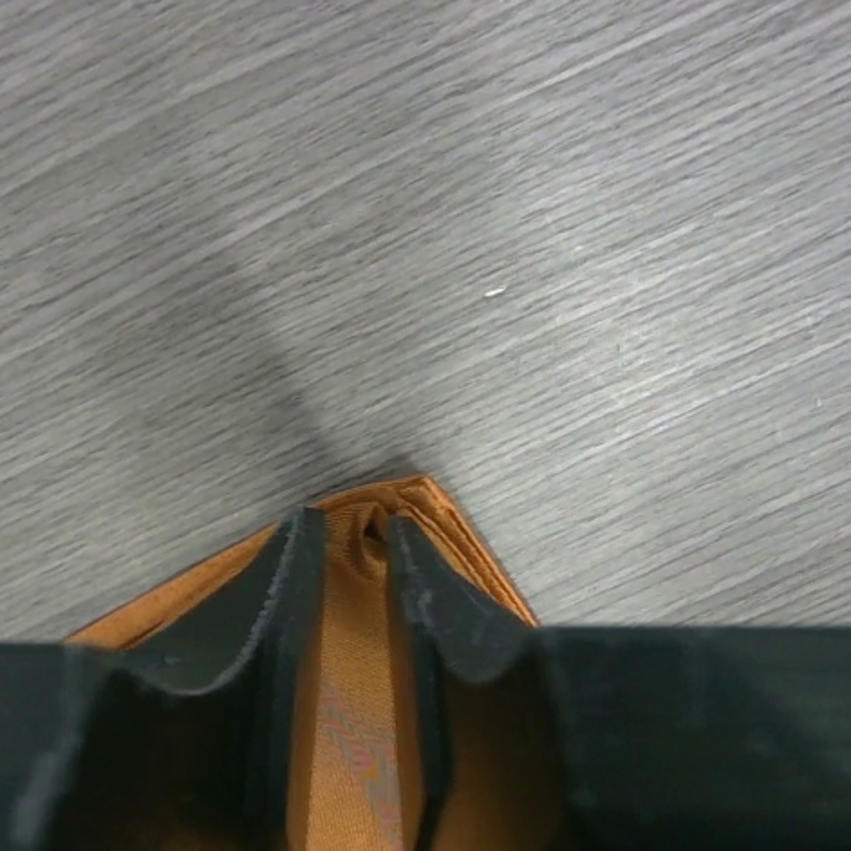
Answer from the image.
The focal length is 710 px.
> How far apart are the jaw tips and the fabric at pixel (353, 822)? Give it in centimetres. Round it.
9 centimeters
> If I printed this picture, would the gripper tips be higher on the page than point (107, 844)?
yes
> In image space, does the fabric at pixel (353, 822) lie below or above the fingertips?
below
